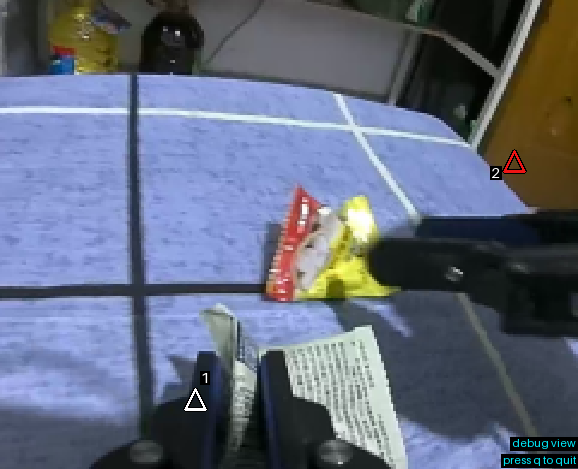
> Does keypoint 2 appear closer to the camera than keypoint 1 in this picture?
No
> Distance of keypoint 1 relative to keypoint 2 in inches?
50 inches
